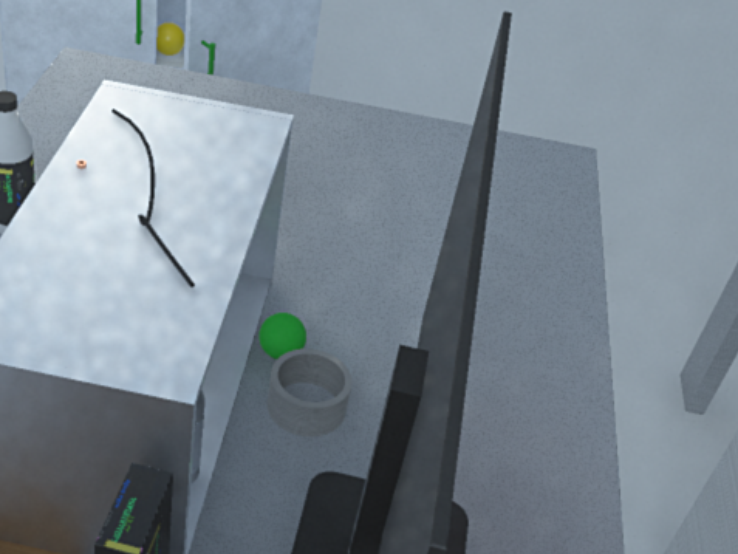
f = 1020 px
- Please determine how far apart pixel (296,359) and the ball located at (282,335) are.
A. 2.5 centimeters B. 3.6 centimeters C. 5.2 centimeters
- B
- Which of these two is further from the camera: pixel (296,359), pixel (119,310)?
A. pixel (296,359) B. pixel (119,310)
- A
- Can you see whether the ball located at (282,335) or pixel (693,520) is farther from the camera?
A. the ball located at (282,335) B. pixel (693,520)
- B
- I want to know how far pixel (537,477) is from the camera.
A. 27.5 centimeters B. 114.0 centimeters C. 56.0 centimeters
- B
- which of pixel (123,539) and pixel (172,119) does the camera see from farther away
A. pixel (123,539) B. pixel (172,119)
- B
- What's the z-distance of pixel (155,378) from the camera?
A. 17.6 centimeters B. 82.0 centimeters C. 38.0 centimeters
- B
